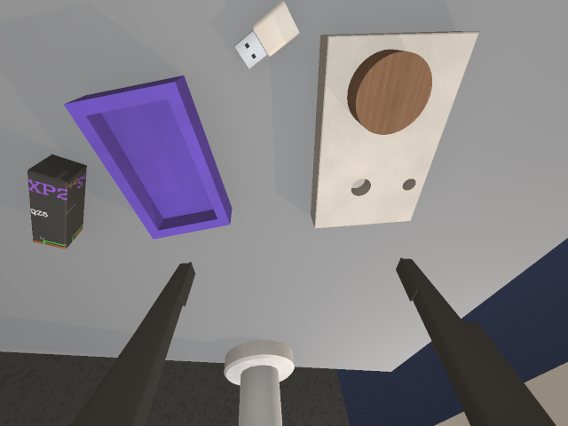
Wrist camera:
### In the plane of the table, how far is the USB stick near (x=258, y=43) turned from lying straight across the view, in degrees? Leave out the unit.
33

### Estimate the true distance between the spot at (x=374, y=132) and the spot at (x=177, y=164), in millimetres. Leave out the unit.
118

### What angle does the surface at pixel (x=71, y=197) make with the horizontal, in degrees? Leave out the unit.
89

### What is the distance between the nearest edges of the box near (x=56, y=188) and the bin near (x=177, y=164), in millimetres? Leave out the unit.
23

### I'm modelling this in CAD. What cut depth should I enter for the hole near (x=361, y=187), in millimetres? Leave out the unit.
10

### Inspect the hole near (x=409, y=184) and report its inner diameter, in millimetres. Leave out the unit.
9

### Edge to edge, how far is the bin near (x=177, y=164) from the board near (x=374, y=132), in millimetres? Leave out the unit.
60

